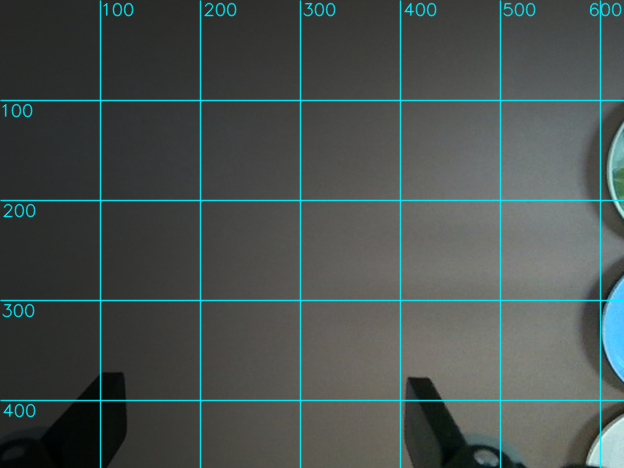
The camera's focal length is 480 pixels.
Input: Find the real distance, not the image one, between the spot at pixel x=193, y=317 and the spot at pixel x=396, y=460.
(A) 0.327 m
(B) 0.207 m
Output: A
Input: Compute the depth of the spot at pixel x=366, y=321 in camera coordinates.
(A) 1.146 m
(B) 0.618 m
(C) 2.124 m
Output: B
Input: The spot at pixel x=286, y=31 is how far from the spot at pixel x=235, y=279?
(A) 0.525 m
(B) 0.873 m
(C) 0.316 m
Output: C
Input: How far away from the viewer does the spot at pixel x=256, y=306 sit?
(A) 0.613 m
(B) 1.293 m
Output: A
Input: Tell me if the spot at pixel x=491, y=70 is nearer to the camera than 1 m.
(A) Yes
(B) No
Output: A
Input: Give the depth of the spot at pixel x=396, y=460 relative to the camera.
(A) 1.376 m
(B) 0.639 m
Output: B
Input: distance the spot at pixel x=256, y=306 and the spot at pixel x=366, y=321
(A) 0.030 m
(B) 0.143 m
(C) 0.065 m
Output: B
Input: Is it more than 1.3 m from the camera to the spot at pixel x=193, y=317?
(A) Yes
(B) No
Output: B
